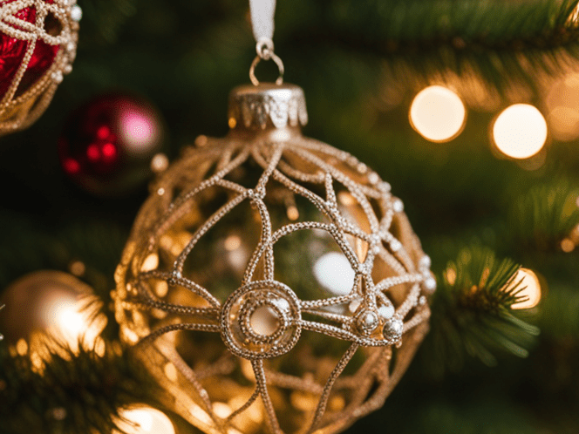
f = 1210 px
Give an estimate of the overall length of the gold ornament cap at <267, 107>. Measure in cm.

2.0

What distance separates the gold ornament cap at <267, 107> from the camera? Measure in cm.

32.1

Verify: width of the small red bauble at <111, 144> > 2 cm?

Yes.

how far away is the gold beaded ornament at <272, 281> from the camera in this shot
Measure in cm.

29.7

